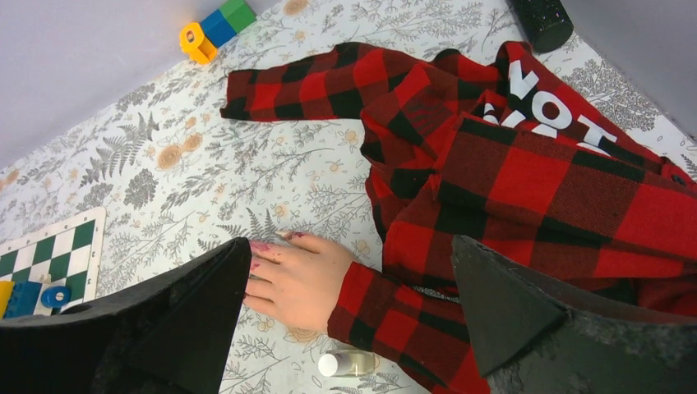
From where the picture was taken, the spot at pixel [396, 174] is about 33.0 cm away.
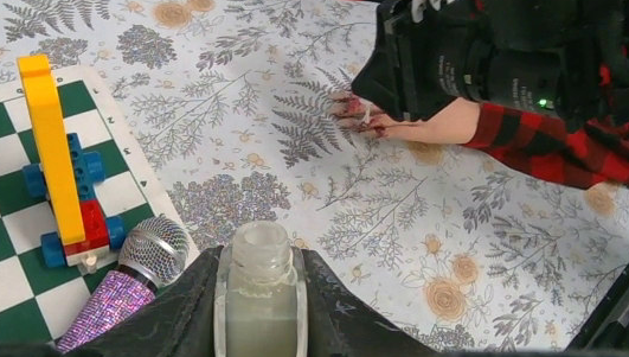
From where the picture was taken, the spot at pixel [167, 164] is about 46.1 cm away.
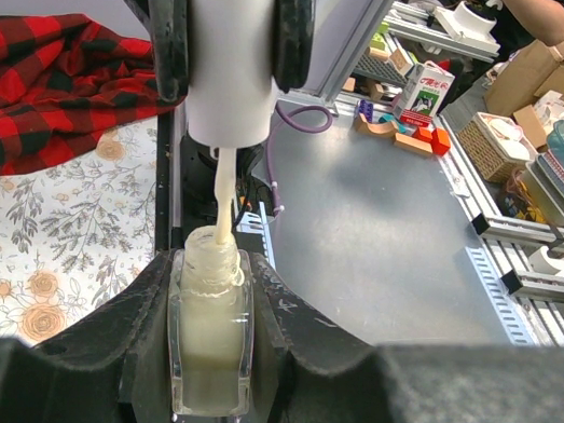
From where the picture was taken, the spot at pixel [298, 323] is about 9.1 cm away.
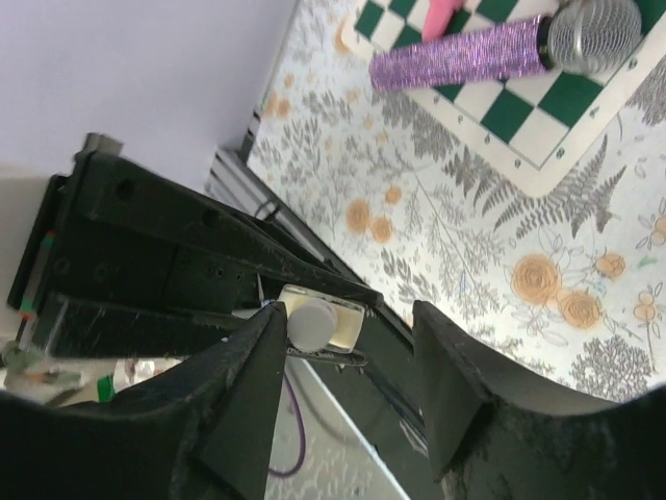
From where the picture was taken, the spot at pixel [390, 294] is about 47.2 cm away.
